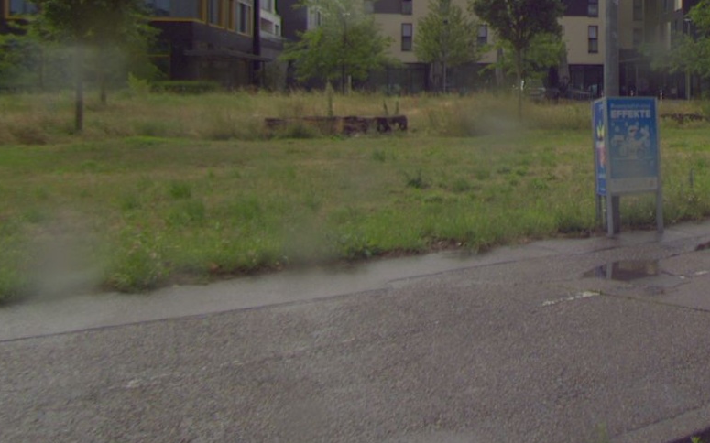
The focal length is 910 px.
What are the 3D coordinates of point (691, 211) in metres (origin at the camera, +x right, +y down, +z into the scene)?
(3.49, -0.05, 9.14)

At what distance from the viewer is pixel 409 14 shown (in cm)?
7564

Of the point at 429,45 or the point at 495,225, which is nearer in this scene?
the point at 495,225

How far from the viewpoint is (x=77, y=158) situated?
1663 cm

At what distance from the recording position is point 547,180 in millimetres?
11978

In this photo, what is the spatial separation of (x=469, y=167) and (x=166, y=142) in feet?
26.5

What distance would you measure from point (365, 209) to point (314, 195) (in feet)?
2.99

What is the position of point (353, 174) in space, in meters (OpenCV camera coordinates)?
(-0.01, -0.64, 13.31)

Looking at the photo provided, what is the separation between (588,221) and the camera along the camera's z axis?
8.61m

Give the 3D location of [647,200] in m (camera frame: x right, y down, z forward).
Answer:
(2.93, -0.16, 8.89)

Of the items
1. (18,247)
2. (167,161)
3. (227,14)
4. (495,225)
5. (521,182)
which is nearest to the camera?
(18,247)

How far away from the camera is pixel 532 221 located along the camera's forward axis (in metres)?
8.58

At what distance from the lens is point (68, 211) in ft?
33.1

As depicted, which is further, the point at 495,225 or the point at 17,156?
the point at 17,156

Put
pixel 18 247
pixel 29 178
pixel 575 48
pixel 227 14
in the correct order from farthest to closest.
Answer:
pixel 227 14
pixel 575 48
pixel 29 178
pixel 18 247

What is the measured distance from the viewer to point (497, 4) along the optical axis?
25.7 metres

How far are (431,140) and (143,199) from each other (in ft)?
38.4

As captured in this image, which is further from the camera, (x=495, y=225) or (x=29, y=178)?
(x=29, y=178)

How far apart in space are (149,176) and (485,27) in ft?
50.4

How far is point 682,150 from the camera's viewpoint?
1783 cm

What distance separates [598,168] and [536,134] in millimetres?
15201

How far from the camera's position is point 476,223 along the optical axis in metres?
8.54

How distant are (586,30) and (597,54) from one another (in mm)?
2132
